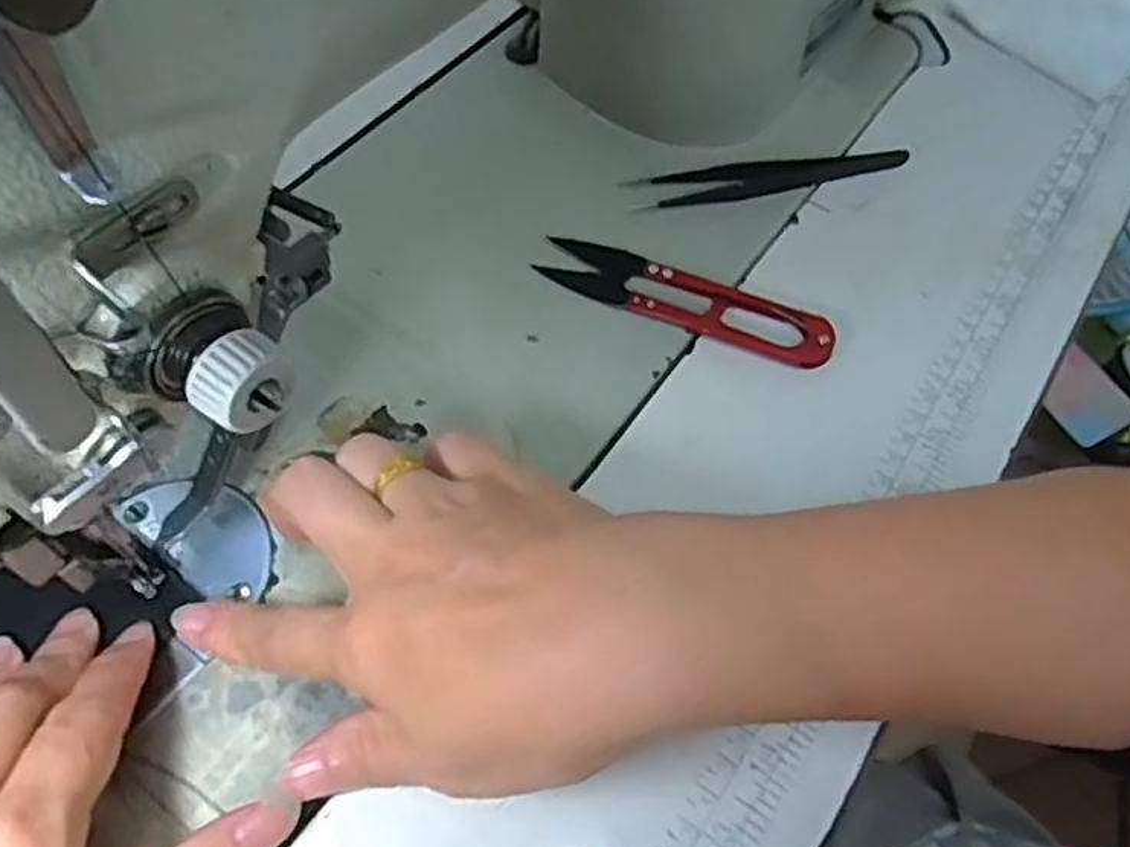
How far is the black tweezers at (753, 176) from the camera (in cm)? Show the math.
Edges: (631, 183), (905, 151)
Physical size across the line of sight: about 12.0 cm
Apparent size = sqrt((905 - 631)^2 + (183 - 151)^2) = 276 px
Focal length: about 890 px
Distance = focal length * physical size / apparent size = 890 * 12.0 / 276 = 38.7 cm
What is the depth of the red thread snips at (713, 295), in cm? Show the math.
Edges: (533, 266), (827, 362)
Physical size across the line of sight: about 12.1 cm
Apparent size = sqrt((827 - 533)^2 + (362 - 266)^2) = 309 px
Distance = focal length * physical size / apparent size = 890 * 12.1 / 309 = 34.9 cm
